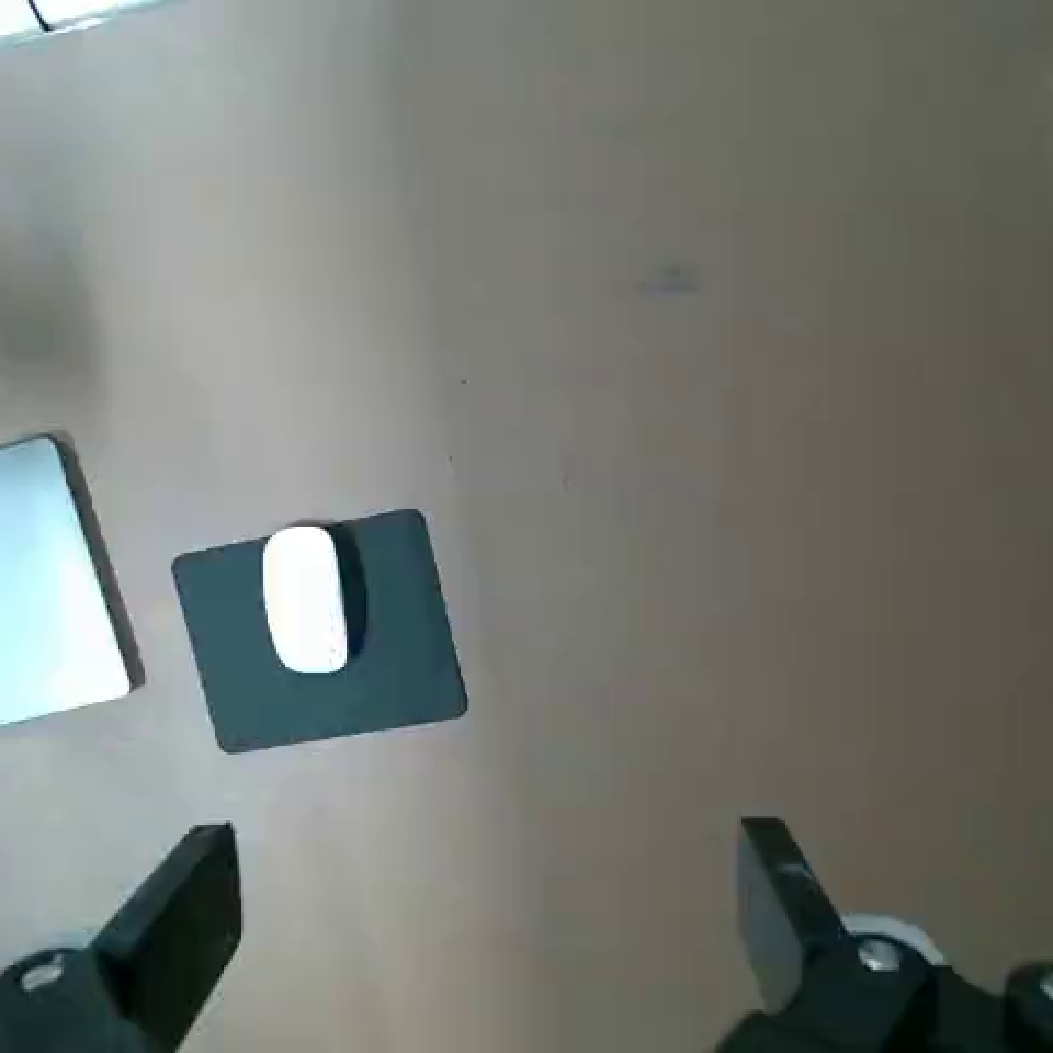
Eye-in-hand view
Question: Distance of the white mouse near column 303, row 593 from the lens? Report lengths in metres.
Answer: Around 0.628 m

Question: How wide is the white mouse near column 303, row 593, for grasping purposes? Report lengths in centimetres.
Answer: Around 5.8 cm

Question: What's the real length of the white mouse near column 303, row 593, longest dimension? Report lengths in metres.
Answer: Around 0.111 m

